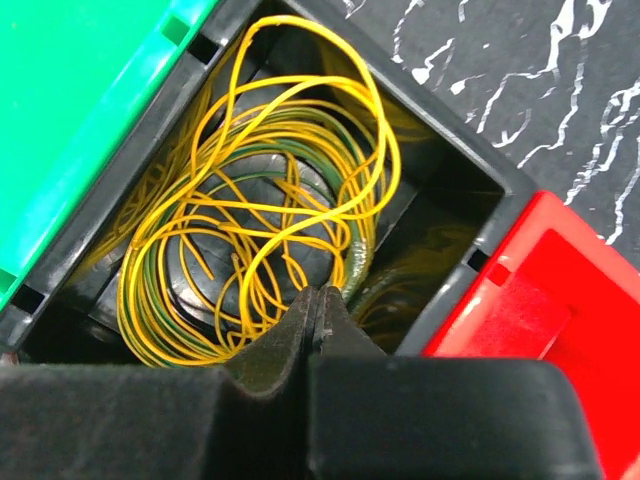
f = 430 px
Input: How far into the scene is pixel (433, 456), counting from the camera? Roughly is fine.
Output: 29 millimetres
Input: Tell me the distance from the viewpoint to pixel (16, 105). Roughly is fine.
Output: 192 millimetres
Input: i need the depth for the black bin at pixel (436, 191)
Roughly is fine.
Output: 201 millimetres
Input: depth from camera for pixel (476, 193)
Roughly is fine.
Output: 166 millimetres
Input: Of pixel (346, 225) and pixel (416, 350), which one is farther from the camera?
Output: pixel (346, 225)
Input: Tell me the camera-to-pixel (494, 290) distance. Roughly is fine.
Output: 151 millimetres
